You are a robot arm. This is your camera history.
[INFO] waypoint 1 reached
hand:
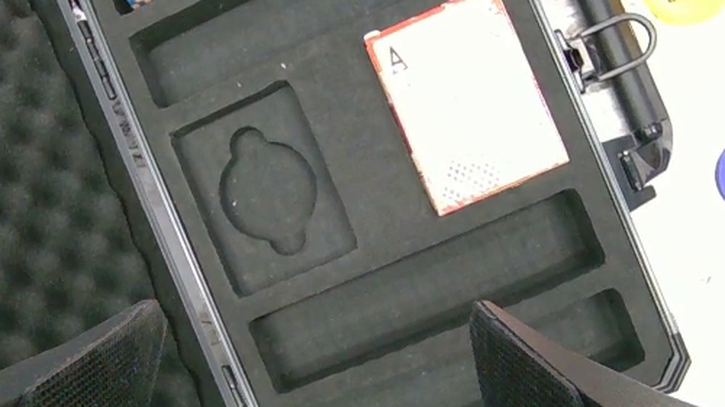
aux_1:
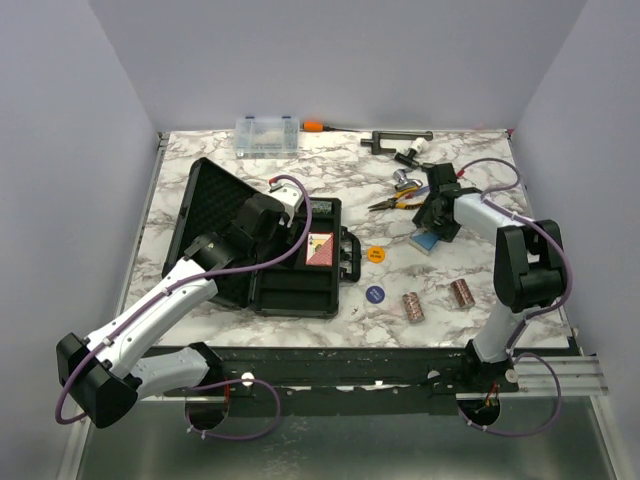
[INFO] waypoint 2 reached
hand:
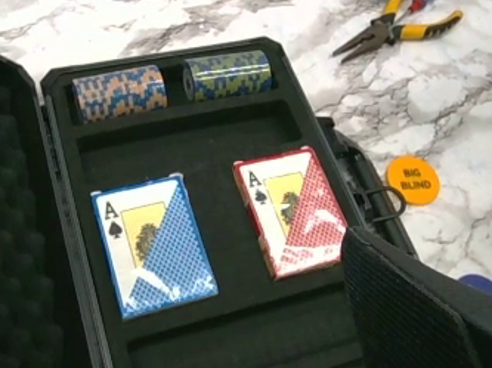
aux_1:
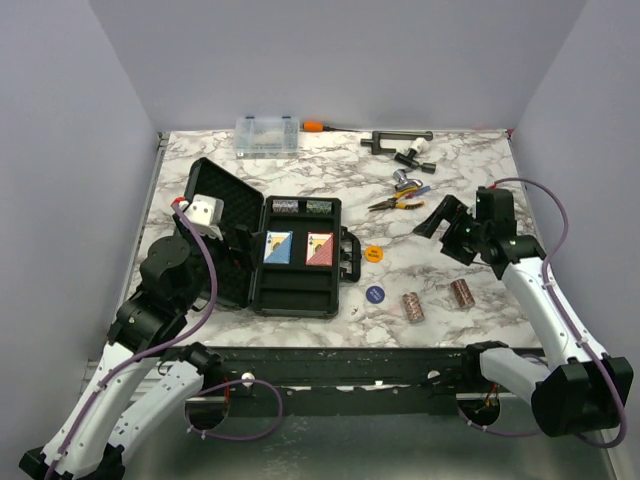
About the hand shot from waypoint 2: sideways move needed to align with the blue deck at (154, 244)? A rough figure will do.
left: 19 mm

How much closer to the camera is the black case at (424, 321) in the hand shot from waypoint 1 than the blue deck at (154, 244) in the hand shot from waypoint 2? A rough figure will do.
97 mm

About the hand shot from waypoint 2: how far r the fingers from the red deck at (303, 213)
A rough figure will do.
284 mm

